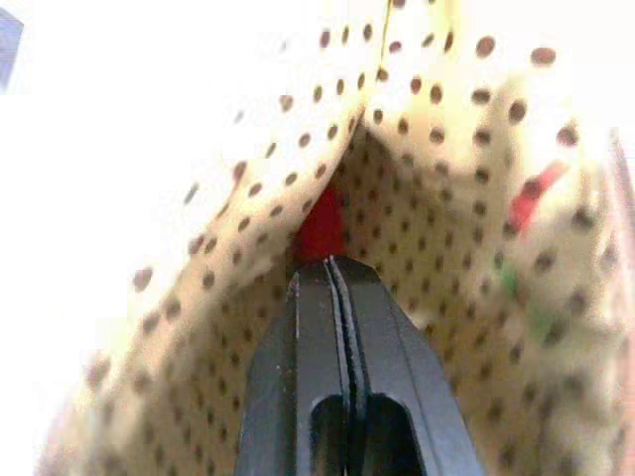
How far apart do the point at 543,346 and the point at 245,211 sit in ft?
0.19

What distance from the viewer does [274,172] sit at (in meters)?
0.07

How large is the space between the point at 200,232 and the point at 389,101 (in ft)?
0.16

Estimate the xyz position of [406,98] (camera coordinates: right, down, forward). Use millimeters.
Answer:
(20, -30, 83)

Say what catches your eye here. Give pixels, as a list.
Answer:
- marker [321,230]

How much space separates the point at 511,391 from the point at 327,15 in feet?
0.25

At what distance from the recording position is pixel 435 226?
0.305 feet

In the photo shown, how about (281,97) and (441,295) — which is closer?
(281,97)

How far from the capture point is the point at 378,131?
0.09 meters

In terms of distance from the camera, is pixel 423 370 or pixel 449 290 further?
pixel 449 290

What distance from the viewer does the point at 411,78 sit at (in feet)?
0.27

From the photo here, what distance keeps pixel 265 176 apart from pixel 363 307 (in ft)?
0.10

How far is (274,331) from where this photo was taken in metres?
0.07

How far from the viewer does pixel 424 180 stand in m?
0.09

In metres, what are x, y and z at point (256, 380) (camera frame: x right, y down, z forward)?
(-0.009, 0.022, 0.061)

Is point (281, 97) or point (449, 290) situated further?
point (449, 290)

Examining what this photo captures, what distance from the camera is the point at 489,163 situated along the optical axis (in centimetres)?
7.1

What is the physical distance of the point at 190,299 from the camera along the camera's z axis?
6.9cm
